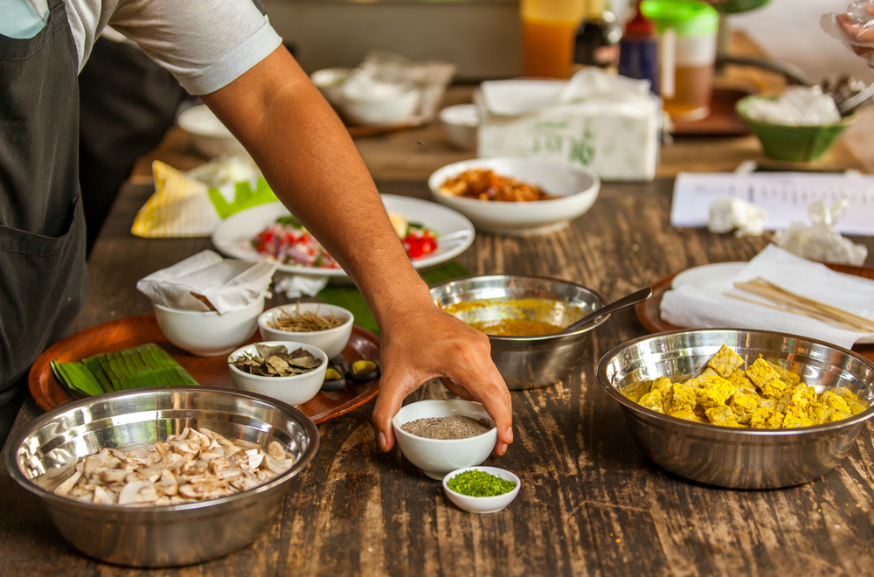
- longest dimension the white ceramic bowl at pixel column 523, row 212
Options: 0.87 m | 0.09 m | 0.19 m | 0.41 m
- 0.19 m
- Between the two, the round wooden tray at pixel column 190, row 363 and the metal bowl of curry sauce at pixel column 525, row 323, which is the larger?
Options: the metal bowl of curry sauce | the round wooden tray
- the round wooden tray
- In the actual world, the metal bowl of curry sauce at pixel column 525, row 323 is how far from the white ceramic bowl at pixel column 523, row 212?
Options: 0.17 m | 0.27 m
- 0.27 m
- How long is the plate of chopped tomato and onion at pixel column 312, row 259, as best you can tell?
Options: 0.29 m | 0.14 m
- 0.29 m
